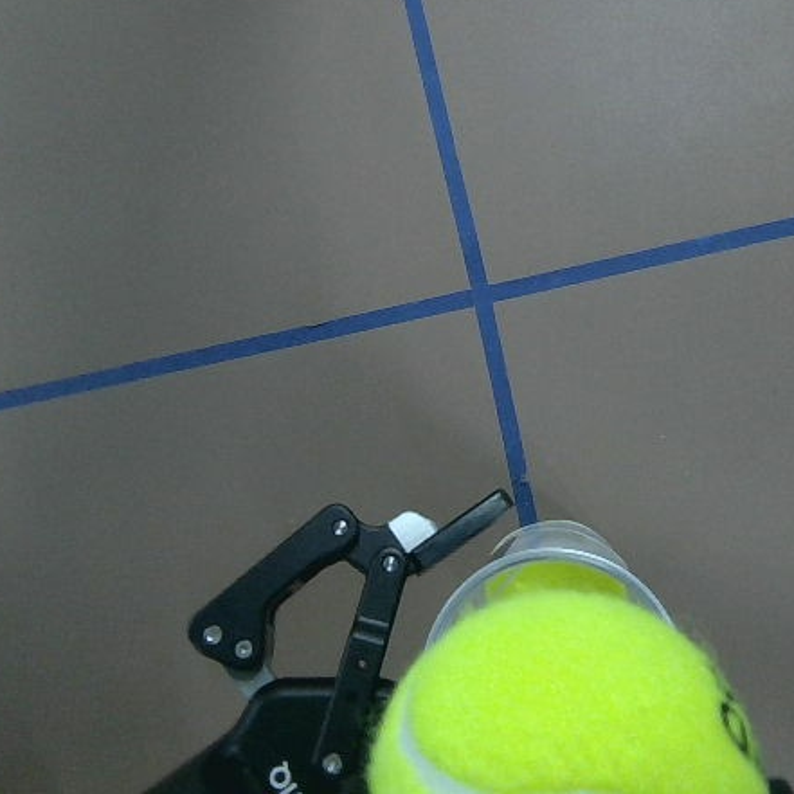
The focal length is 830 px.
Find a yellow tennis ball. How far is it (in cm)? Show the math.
Position in the image: (559, 690)
Edges: (397, 691), (728, 691)
Size in pixels = 728 - 397 = 331 px
Real size ≈ 5.5 cm
Depth = focal length × real size / size in pixels = 830 × 5.5 / 331 = 13.8 cm
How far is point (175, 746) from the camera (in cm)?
44.7
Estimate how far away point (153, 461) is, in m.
0.464
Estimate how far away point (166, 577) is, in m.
0.457
